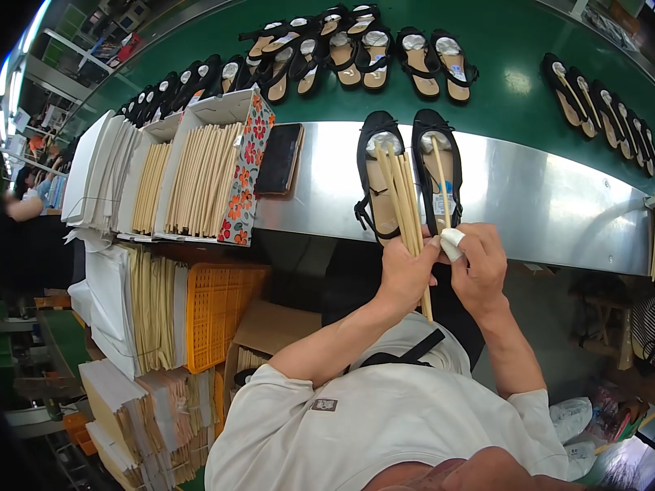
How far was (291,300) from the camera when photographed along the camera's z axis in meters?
1.31

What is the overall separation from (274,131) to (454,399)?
1.952 ft

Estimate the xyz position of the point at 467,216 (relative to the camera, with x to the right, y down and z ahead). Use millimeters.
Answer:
(823, -170, 1326)

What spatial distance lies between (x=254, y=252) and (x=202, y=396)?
32.09 inches

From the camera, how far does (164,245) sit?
33.58 inches

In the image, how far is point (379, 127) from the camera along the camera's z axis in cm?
40.6

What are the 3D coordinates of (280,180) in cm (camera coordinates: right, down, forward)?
(-10.4, -14.3, 53.7)

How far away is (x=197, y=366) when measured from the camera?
0.77m

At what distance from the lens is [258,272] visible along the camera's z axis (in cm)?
118.1

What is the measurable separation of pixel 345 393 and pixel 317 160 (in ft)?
4.74

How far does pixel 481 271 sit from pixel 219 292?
0.89 metres

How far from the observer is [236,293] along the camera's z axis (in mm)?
1024

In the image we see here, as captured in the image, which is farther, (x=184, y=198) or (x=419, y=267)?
(x=184, y=198)

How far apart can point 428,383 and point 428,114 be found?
17.58 inches

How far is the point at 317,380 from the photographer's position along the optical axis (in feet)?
1.20

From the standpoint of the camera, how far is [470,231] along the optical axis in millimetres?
287

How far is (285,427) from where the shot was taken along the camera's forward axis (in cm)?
21.3

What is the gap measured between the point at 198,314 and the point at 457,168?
0.87 meters

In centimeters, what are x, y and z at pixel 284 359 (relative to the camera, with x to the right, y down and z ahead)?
(-6.8, 17.3, 35.3)
